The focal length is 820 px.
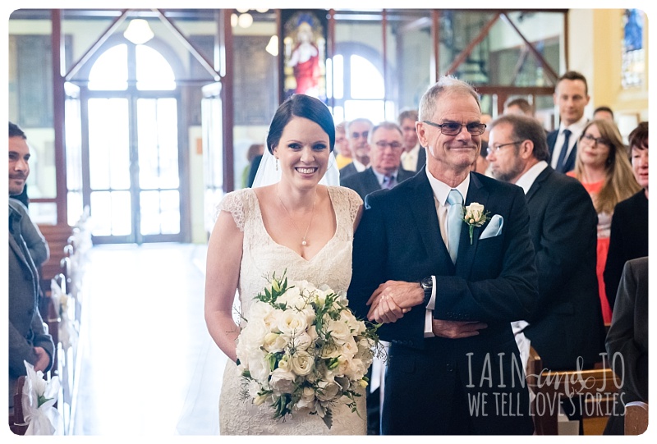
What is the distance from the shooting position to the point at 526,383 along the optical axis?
10.4 feet

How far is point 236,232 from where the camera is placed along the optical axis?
281 cm

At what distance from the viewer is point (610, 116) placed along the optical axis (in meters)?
7.52

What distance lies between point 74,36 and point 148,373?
10.2 m

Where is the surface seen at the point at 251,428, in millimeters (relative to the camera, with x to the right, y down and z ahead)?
(-268, 723, 2869)

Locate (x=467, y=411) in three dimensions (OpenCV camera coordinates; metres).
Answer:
(0.49, 0.67, 2.90)

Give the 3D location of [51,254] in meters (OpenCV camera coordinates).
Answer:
(-2.36, 0.27, 7.00)

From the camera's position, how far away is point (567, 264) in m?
3.67

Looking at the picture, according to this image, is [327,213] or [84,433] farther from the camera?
[84,433]

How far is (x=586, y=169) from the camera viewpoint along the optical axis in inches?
191

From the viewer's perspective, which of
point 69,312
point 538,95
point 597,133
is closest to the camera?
point 597,133

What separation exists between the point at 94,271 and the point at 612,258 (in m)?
9.27

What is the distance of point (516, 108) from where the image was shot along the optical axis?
6.46 m

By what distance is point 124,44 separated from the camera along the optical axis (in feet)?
47.5

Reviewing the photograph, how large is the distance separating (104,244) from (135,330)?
22.0ft

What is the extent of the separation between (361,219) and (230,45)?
7927 millimetres

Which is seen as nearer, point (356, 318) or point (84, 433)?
point (356, 318)

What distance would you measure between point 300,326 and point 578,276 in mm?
1803

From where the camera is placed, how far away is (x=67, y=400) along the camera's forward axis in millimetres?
5250

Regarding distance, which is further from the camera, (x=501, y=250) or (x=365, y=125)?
(x=365, y=125)

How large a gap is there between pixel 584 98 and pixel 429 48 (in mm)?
9491

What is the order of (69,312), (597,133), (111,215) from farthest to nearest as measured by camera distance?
(111,215), (69,312), (597,133)

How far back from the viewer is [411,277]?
2.88 meters
